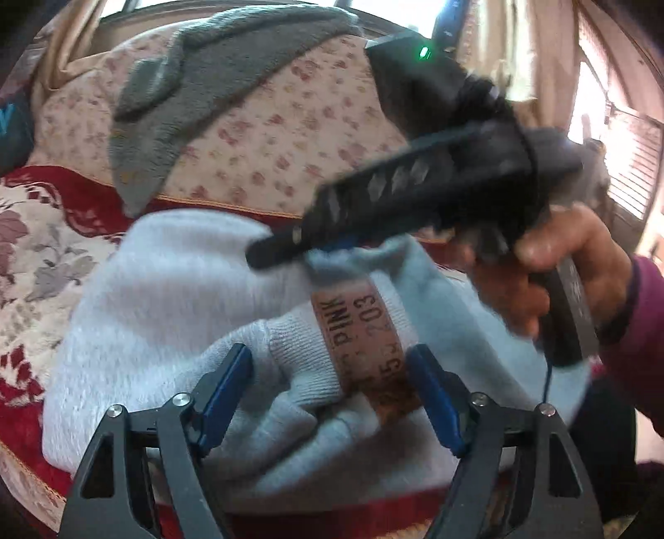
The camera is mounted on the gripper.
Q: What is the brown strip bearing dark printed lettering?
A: A tape label
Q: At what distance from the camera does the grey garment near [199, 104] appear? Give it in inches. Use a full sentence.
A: The grey garment near [199, 104] appears at a camera distance of 14.1 in.
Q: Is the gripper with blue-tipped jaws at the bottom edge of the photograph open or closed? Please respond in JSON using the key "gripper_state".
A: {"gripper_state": "open"}
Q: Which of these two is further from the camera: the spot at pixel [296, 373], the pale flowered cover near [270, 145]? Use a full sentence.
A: Of the spot at pixel [296, 373] and the pale flowered cover near [270, 145], the one sitting further away is the pale flowered cover near [270, 145].
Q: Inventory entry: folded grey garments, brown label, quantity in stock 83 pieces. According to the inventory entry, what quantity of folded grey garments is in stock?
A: The quantity in stock is 83 pieces.
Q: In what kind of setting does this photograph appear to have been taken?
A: An indoor room with a sofa
